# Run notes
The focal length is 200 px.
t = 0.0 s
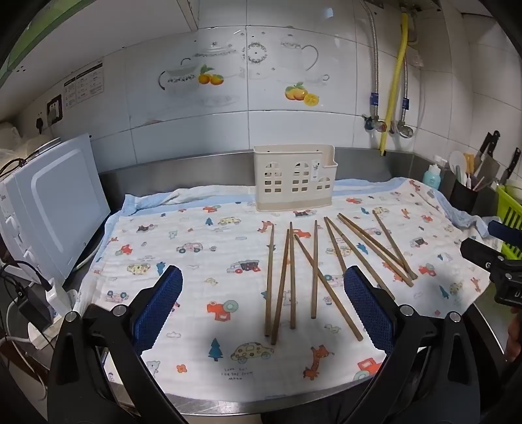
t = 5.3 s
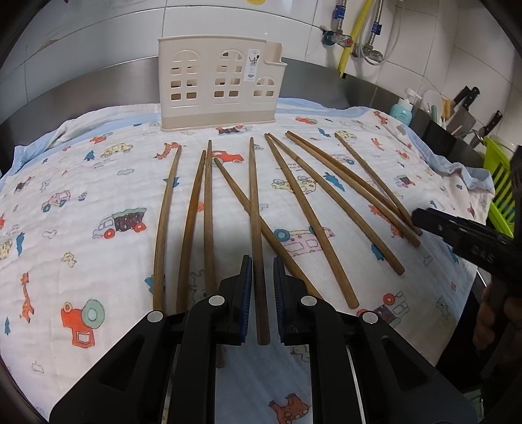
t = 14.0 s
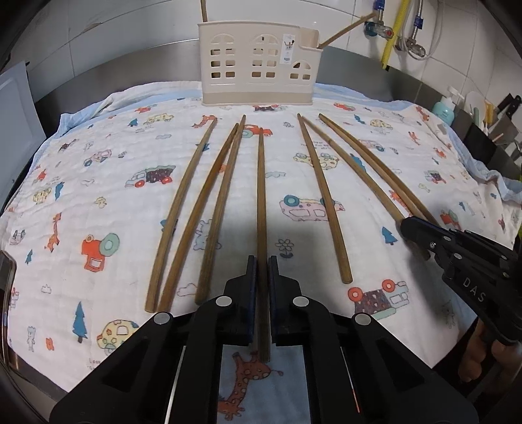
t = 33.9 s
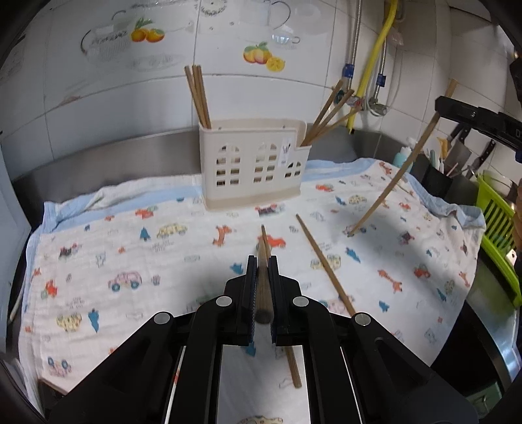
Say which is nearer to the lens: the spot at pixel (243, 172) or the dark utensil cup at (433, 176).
spot at pixel (243, 172)
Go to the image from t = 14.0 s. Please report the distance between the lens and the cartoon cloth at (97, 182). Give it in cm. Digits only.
16.6
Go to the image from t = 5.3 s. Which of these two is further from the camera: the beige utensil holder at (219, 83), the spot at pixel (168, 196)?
beige utensil holder at (219, 83)
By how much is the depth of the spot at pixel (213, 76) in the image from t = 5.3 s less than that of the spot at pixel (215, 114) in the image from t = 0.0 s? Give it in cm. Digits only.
24.7
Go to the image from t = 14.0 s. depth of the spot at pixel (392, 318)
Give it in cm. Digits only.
10.6
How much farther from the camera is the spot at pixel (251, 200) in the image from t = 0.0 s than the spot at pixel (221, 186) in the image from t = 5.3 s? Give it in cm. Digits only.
32.3
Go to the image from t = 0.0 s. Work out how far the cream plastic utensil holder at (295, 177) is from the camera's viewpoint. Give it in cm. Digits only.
43.5
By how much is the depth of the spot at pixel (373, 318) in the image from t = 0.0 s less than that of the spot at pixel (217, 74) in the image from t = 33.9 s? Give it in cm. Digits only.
25.1
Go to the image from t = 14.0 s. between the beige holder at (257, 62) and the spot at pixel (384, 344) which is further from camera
beige holder at (257, 62)
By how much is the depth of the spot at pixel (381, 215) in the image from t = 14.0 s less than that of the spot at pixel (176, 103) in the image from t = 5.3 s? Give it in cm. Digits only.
6.9
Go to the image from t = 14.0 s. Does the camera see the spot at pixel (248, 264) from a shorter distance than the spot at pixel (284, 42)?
yes
